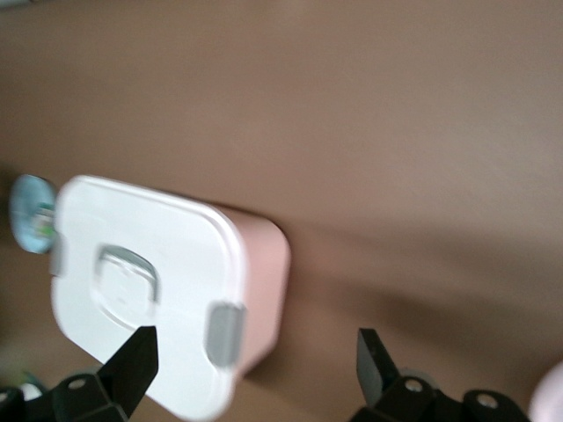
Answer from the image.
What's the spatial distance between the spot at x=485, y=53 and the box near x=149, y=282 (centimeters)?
43.2 cm.
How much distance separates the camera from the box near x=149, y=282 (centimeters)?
38.4 cm.
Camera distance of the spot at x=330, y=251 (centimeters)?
43.6 cm.
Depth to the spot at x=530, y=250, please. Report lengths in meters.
0.328 m.
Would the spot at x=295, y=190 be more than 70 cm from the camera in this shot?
No.
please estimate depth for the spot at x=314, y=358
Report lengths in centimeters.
45.4 cm.
